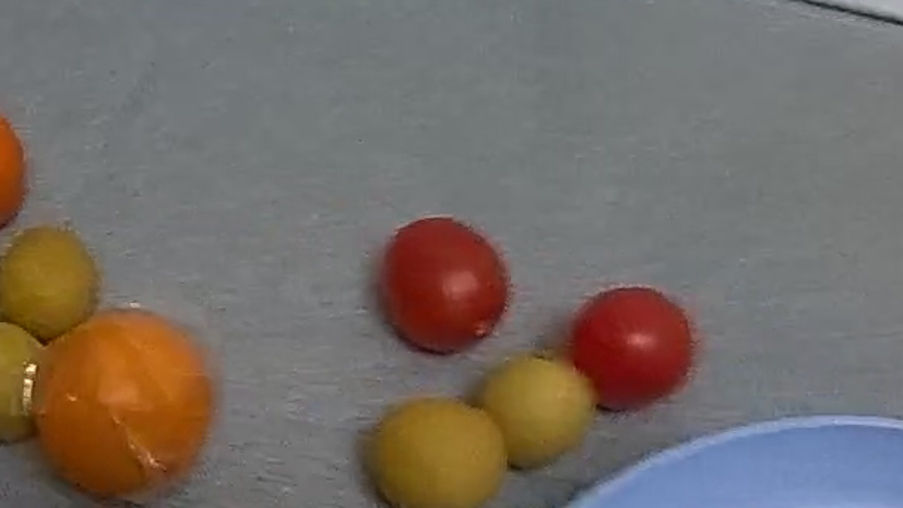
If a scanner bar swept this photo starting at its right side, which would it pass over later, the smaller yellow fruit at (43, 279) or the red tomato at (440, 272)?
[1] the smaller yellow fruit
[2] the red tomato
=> [1] the smaller yellow fruit
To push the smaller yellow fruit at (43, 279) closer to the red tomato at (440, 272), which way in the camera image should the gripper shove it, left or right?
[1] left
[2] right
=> [2] right
